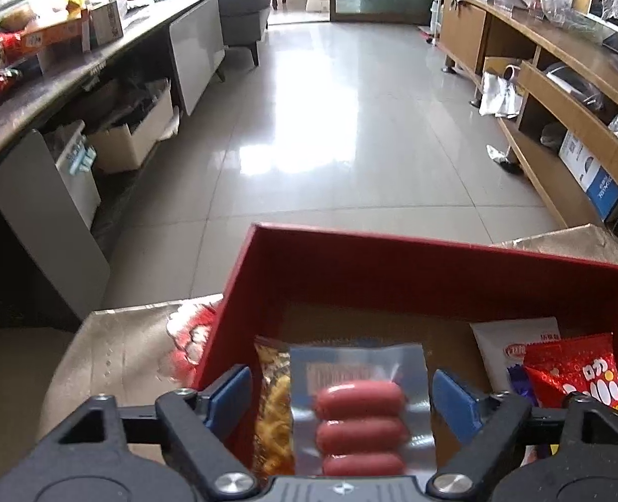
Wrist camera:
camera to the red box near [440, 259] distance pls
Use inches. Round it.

9

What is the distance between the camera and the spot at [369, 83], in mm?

1256

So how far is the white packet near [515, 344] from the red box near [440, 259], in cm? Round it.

8

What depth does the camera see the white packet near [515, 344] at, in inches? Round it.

8

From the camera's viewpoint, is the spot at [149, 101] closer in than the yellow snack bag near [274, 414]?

No.

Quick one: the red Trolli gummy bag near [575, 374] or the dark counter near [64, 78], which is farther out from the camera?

dark counter

